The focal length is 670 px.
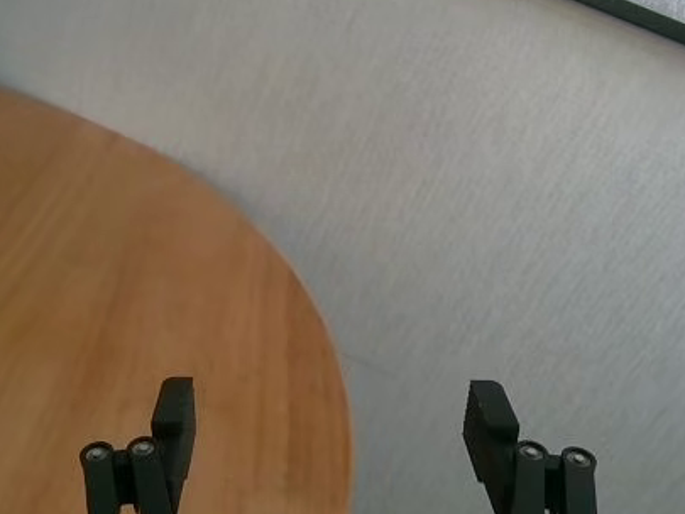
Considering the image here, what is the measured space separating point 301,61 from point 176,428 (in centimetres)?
41.6

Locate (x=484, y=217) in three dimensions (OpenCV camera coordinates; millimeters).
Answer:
(113, -33, 547)

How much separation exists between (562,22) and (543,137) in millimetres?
84

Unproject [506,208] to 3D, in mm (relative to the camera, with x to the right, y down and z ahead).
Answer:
(129, -39, 541)

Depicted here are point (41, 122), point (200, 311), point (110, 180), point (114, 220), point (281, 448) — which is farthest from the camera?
point (41, 122)

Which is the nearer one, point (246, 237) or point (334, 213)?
point (246, 237)

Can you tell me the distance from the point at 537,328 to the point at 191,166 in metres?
0.33

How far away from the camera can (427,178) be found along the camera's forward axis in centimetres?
54.2

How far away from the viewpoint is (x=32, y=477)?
0.908 ft

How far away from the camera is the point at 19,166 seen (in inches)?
18.48

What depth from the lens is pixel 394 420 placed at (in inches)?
25.67

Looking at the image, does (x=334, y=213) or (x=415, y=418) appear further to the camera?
(x=415, y=418)

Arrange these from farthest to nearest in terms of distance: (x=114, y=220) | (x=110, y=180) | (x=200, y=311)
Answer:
(x=110, y=180), (x=114, y=220), (x=200, y=311)

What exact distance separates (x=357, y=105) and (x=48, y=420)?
1.090 ft

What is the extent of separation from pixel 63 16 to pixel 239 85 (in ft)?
0.54

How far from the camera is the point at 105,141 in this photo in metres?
0.55

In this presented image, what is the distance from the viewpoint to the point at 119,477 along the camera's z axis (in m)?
0.14

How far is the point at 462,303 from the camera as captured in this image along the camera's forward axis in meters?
0.58

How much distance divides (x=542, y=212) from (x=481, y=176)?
0.06m

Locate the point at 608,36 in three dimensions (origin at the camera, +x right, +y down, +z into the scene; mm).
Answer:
(184, -154, 471)

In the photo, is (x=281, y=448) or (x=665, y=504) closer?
(x=281, y=448)

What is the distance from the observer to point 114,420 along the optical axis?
31.8cm

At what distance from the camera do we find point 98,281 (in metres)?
0.40
